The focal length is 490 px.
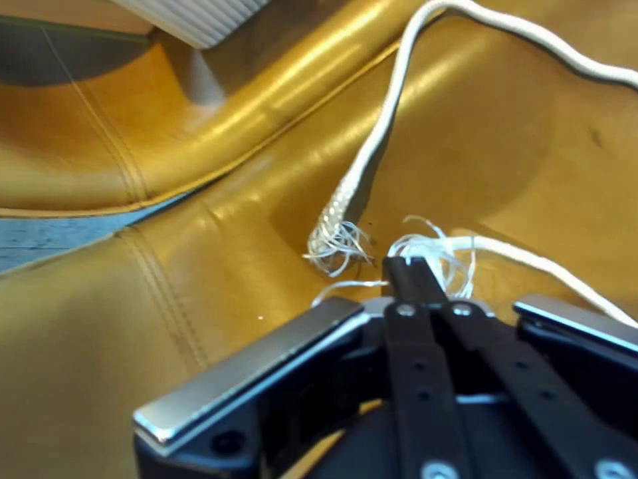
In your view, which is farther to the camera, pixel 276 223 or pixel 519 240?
pixel 276 223

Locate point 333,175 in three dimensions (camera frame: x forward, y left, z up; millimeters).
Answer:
(320, -9, 42)

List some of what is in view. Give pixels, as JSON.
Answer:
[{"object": "rope", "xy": [524, 255]}]

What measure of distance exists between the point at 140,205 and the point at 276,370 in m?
0.249

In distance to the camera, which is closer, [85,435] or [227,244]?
[85,435]

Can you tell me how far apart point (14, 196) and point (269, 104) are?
0.525 ft

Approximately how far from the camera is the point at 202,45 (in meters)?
0.327

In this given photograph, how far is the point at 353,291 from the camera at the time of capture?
31.6 centimetres

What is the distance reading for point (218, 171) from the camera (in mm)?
338

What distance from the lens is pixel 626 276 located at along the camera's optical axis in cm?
27.4

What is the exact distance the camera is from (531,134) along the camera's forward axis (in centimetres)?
28.8

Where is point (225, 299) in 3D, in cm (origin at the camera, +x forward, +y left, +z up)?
(33.2, 6.3, -4.0)

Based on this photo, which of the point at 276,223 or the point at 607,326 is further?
the point at 276,223

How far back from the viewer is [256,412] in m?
0.095

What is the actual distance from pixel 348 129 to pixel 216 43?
0.110m

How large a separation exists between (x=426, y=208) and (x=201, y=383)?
9.03 inches

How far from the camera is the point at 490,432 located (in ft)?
0.282

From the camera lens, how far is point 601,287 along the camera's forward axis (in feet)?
0.910
